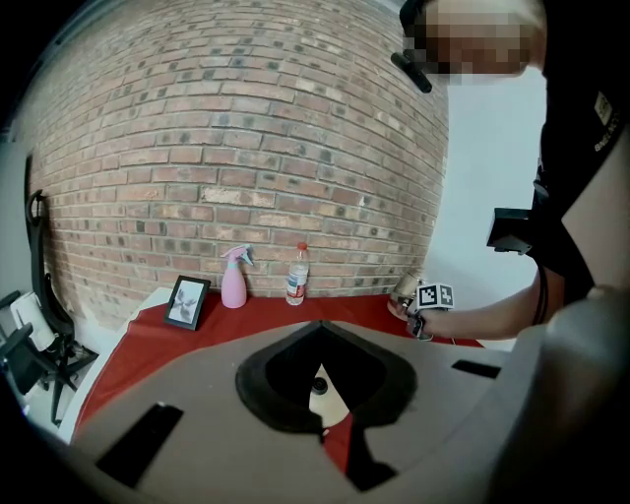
What distance is the pink spray bottle @ [235, 278] from the camera at (cm)?
42.6 centimeters
Please report the distance between the lens and the surface at [272, 245]. I need it in cm.
49.2 centimeters
How distant is the surface at [323, 197] from the pink spray bottle @ [235, 278] (cm)?
38.8 centimeters
How far apart, point to point, are the surface at [272, 245] and the surface at [338, 134] (cm)?
44.3 centimeters
From this vantage point, how far off is the surface at [293, 160] (cm)?
42.2 centimeters
Could you figure out which of the surface at [356, 147] and the surface at [304, 115] is farther away?
The surface at [356, 147]
Camera distance of the surface at [349, 191] (cm)?
50.9 centimeters
In this picture, how far from the camera is the surface at [323, 197] (cm)?
49.0 centimeters
